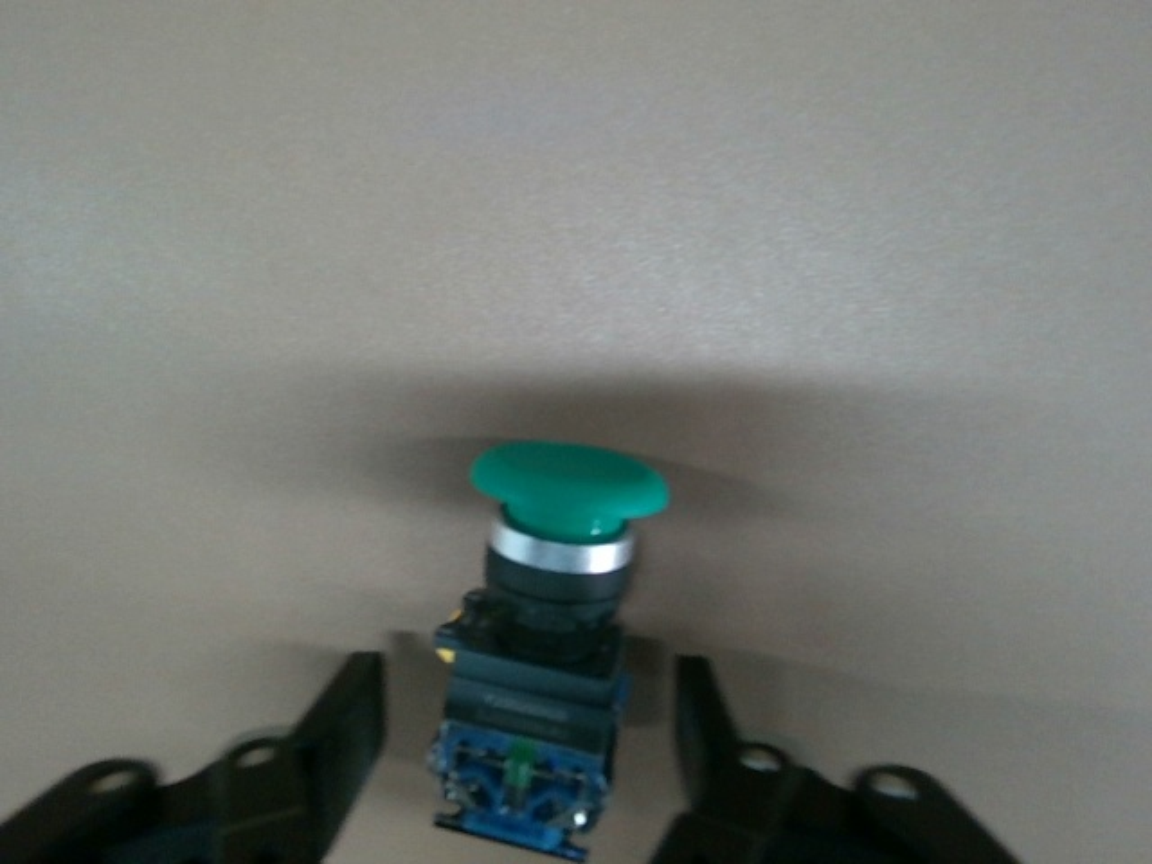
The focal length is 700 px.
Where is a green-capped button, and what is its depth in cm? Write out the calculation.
Position in the image: (569, 494)
Edges: (472, 479), (664, 507)
Apparent size = sqrt((664 - 472)^2 + (507 - 479)^2) = 194 px
True size: about 3.8 cm
Depth = focal length * true size / apparent size = 700 * 3.8 / 194 = 13.7 cm
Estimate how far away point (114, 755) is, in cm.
17.9
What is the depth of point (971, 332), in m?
0.142
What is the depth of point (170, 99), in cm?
15.8
